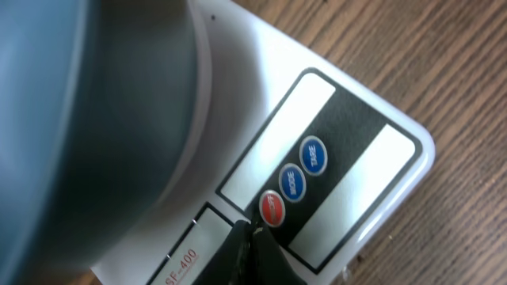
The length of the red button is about 1.6cm.
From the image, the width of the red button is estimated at 1.1cm.
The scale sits 10.0cm from the camera.
